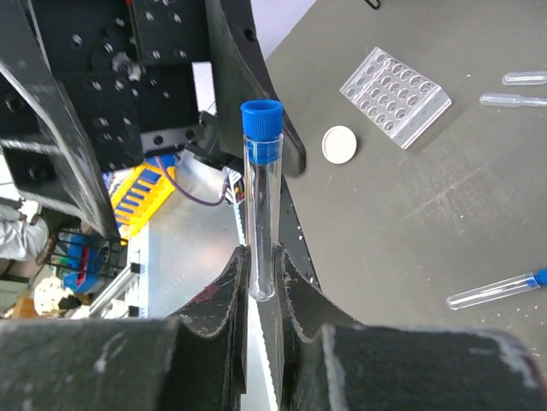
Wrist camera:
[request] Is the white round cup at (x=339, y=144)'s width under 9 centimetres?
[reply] yes
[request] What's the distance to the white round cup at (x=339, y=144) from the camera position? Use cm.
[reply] Measured from the camera, the white round cup at (x=339, y=144) is 48 centimetres away.
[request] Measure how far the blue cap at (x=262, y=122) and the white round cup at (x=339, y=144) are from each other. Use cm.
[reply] As the crow flies, the blue cap at (x=262, y=122) to the white round cup at (x=339, y=144) is 40 centimetres.
